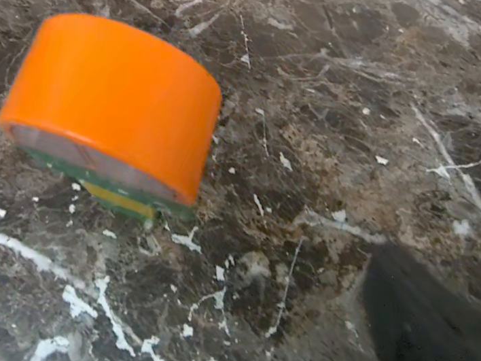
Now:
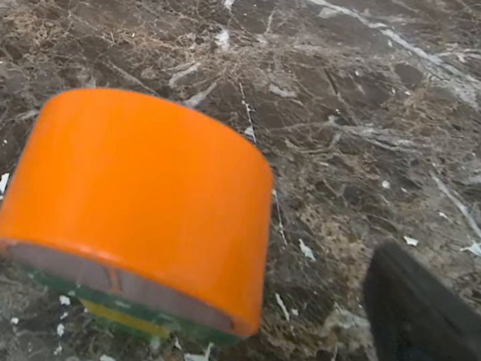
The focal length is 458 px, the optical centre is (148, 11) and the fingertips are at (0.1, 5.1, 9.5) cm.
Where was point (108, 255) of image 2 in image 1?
[80, 137]
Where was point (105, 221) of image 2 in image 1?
[79, 121]
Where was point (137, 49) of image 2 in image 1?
out of view
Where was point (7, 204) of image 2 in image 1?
[9, 97]
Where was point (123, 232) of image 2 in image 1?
[91, 129]
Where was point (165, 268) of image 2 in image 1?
[120, 155]
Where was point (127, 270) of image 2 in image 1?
[95, 149]
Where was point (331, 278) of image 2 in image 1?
[304, 185]
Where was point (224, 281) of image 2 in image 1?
[173, 165]
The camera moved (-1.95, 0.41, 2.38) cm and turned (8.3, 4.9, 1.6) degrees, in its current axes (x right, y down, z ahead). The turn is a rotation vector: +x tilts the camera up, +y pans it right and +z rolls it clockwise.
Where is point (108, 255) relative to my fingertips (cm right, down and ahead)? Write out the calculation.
In image 1: (80, 137)
Lens distortion: small
With the camera's turn undone = (80, 137) rotated by (-8.3, -4.9, -1.6) degrees = (39, 217)
Disparity in x = 39 - 108 = -69 px
Pixels from centre = 39 - 148 = -109 px
Depth = (focal length × move right - pixels from centre × move ahead) / disparity = (458 × (-1.95) - (-109) × 2.38) / (-69) = (-893.1 - (-259.42)) / (-69) = -633.68 / (-69) = 9.2 cm
Right of the camera ≈ -0.8 cm
Down from the camera ≈ 4.6 cm
Offset = (right, down, depth) - fingertips = (-0.8, 4.6, 9.2) - (0.1, 5.1, 9.5) = (-0.9, -0.5, -0.3) cm
Between the fingers? yes
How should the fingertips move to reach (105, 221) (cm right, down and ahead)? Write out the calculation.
In image 1: (79, 121)
Lens distortion: small
With the camera's turn undone = (79, 121) rotated by (-8.3, -4.9, -1.6) degrees = (38, 199)
Disparity in x = 38 - 105 = -67 px
Pixels from centre = 38 - 148 = -110 px
Depth = (focal length × move right - pixels from centre × move ahead) / disparity = (458 × (-1.95) - (-110) × 2.38) / (-67) = (-893.1 - (-261.8)) / (-67) = -631.3 / (-67) = 9.4 cm
Right of the camera ≈ -0.9 cm
Down from the camera ≈ 4.0 cm
Offset = (right, down, depth) - fingertips = (-0.9, 4.0, 9.4) - (0.1, 5.1, 9.5) = (-1.0, -1.1, -0.1) cm
Between the fingers? yes
